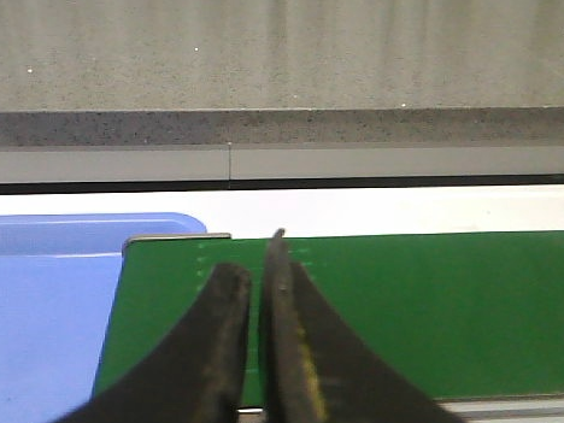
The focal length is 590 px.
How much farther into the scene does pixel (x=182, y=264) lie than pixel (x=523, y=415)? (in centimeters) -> 7.8 centimeters
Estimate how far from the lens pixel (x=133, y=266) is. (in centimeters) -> 41.1 centimeters
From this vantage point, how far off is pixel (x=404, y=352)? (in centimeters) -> 35.5 centimeters
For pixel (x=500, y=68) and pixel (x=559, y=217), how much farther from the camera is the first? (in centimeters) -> 9.5 centimeters
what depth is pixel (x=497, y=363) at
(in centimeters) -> 35.0 centimeters
